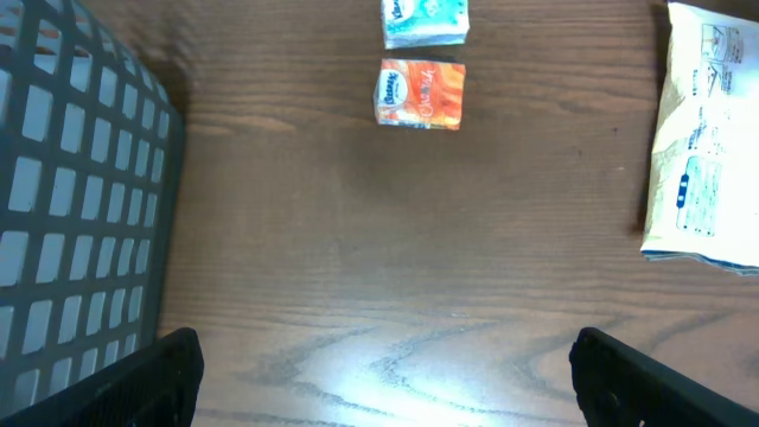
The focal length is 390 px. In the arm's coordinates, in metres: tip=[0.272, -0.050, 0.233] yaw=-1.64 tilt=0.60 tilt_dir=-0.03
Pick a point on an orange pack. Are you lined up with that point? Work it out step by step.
Orange pack: at (420, 84)
Going straight down, the gripper lands at: (388, 292)
Gap right in the image ≈ 0.026 m
Gap up in the image ≈ 0.176 m
Image right, in the arm's axes = (cos(yaw), sin(yaw)) = (cos(-1.64), sin(-1.64)) = (-0.069, -0.998)
Image up, in the arm's axes = (-sin(yaw), cos(yaw)) = (0.998, -0.069)
Move = gap right × image right + gap up × image up = 0.026 × (-0.069, -0.998) + 0.176 × (0.998, -0.069) = (0.174, -0.038) m
Target = tip + move = (0.272, -0.050) + (0.174, -0.038) = (0.446, -0.088) m
Distance to move = √(0.174² + (-0.038)²) = 0.178 m
Lined up (within 0.02 m)? 0.178 ≥ 0.02, so no
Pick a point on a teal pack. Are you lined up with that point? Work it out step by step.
Teal pack: at (425, 23)
Going straight down, the gripper lands at: (388, 292)
Gap right in the image ≈ 0.030 m
Gap up in the image ≈ 0.232 m
Image right, in the arm's axes = (cos(yaw), sin(yaw)) = (cos(-1.64), sin(-1.64)) = (-0.069, -0.998)
Image up, in the arm's axes = (-sin(yaw), cos(yaw)) = (0.998, -0.069)
Move = gap right × image right + gap up × image up = 0.030 × (-0.069, -0.998) + 0.232 × (0.998, -0.069) = (0.229, -0.046) m
Target = tip + move = (0.272, -0.050) + (0.229, -0.046) = (0.501, -0.096) m
Distance to move = √(0.229² + (-0.046)²) = 0.234 m
Lined up (within 0.02 m)? 0.234 ≥ 0.02, so no
